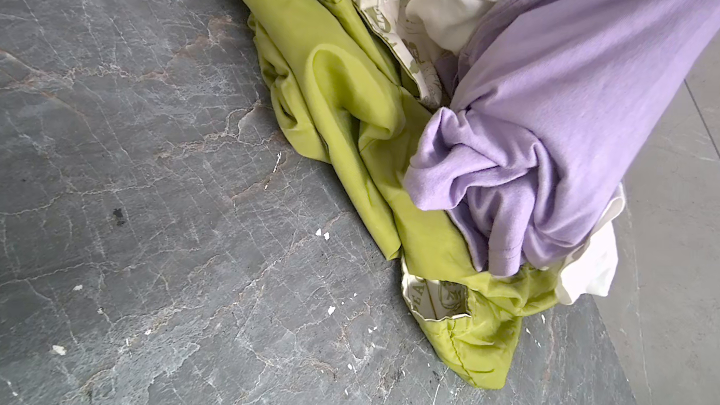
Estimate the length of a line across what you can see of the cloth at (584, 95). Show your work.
Physical size ≈ 12.3 cm
Edges: (478, 27), (646, 136)
Size in the image = √((646 - 478)² + (136 - 27)²) = 200 px
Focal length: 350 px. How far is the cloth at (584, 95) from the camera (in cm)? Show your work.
Depth = focal length · physical size / size in the image = 350 · 12.3 / 200 = 21.5 cm
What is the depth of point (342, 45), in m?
0.230
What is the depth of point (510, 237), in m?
0.231
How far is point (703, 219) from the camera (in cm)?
47.6
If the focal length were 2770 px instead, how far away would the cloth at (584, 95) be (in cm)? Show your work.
Depth = focal length · physical size / size in the image = 2770 · 12.3 / 200 = 170.4 cm
